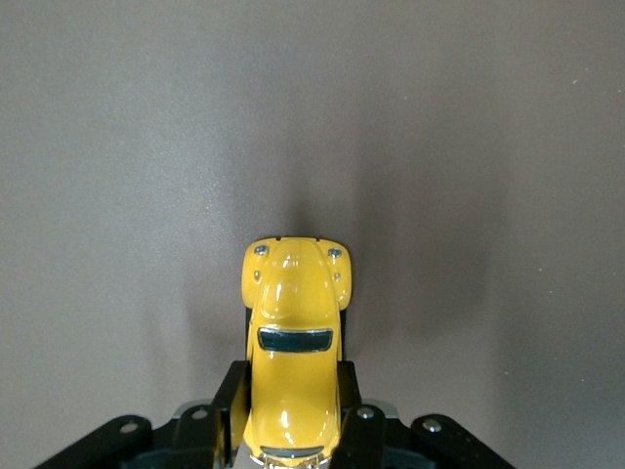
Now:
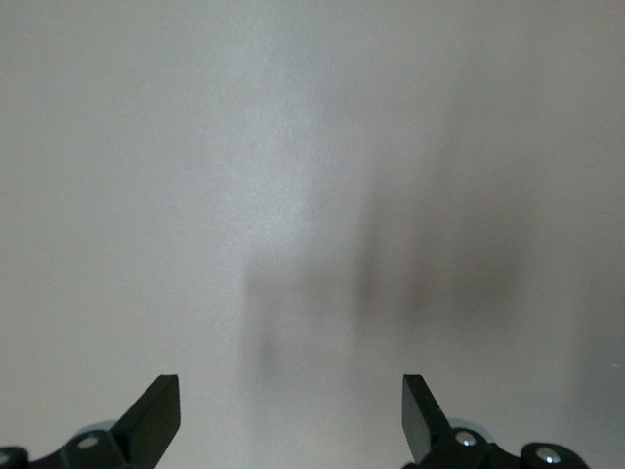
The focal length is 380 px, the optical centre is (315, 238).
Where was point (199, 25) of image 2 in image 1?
out of view
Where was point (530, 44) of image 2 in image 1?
[396, 190]
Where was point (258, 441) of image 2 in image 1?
out of view
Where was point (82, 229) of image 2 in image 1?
out of view
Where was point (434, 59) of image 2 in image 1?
[279, 222]
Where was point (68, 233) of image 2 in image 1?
out of view
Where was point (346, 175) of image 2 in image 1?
[192, 378]
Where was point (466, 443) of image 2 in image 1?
on the gripper
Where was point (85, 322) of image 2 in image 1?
out of view
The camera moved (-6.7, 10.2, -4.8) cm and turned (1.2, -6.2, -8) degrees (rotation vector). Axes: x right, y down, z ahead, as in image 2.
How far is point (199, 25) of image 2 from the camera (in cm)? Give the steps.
Match in image 1: out of view, so can't triangulate
Estimated depth ~ 22.9 cm
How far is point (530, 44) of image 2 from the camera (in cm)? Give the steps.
Match in image 1: (396, 190)
Lens distortion: small
Corrected for the turn = (396, 190) rotated by (-1.2, 6.2, 8) degrees = (445, 212)
Shift in y = 212 - 44 = 168 px
Pixels from centre = 212 - 238 = -26 px
Depth = (focal length * move down - pixels from centre * move ahead) / shift = (380 * 10.2 - (-26) * (-4.8)) / 168 = (3876 - 124.8) / 168 = 3751.2 / 168 = 22.3 cm
